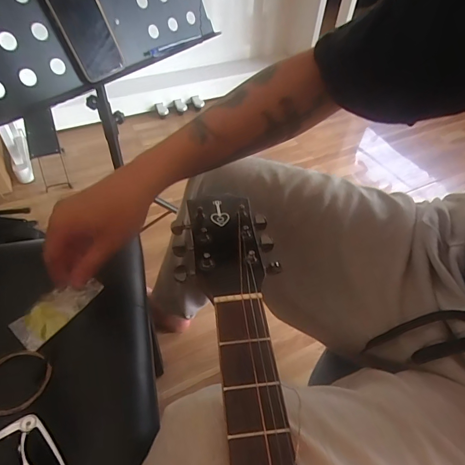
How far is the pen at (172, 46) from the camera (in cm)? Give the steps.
Edge pixels: (146, 56), (198, 35)
Physical size across the view ≈ 10.7 cm
Size in pixels = sqrt((198 - 146)^2 + (56 - 35)^2) = 56 px
Focal length ≈ 350 px
Distance = focal length * physical size / size in pixels = 350 * 10.7 / 56 = 66.9 cm
